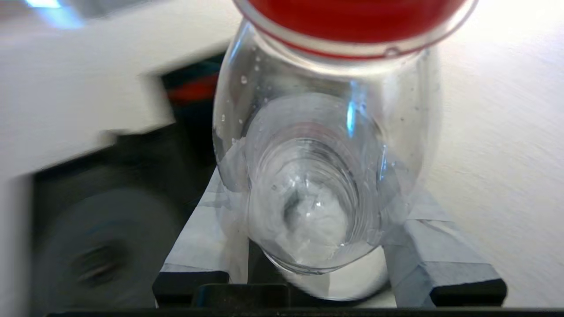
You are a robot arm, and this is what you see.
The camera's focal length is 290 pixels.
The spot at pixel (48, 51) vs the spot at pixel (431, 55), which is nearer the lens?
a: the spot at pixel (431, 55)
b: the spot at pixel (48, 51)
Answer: a
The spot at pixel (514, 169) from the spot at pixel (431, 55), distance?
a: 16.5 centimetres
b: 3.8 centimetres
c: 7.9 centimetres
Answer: a
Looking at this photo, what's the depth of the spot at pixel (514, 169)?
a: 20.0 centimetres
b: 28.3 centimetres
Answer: b
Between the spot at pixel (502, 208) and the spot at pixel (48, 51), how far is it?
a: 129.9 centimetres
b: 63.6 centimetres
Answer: b
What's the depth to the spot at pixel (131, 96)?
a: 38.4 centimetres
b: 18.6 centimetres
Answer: a
